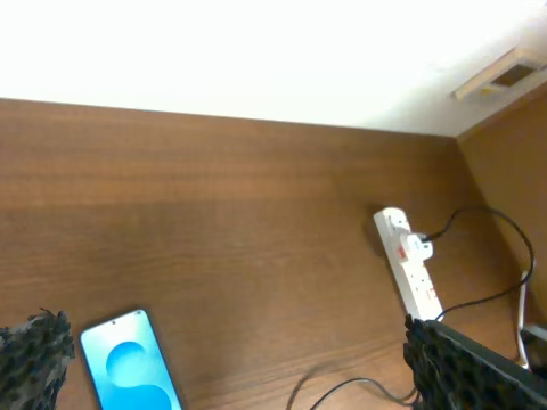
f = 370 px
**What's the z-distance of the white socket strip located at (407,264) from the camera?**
65.1 centimeters.

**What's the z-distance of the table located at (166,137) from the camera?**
53.2 centimeters.

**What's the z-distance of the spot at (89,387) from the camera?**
35.9 centimeters.

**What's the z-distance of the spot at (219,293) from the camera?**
47.6 centimeters.

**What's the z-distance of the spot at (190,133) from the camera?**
55.8 centimeters.

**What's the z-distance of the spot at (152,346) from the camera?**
39.8 centimeters.

